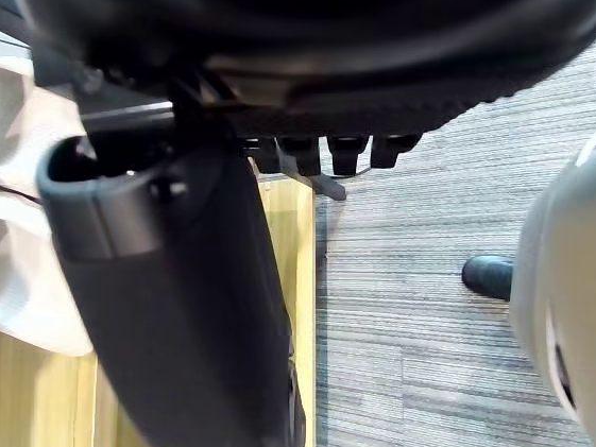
Q1. I'd like the distance from the camera to the point at x=501, y=230. Use inches. Answer in JSON.
A1. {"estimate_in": 19}

Q2. The point at x=501, y=230 from the point at x=39, y=235, distance (inches)? Answer in JSON.
A2. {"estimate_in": 22}

Q3. Which is closer: the point at x=266, y=400, the point at x=461, y=230? Answer in JSON.
A3. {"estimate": "point at x=266, y=400"}

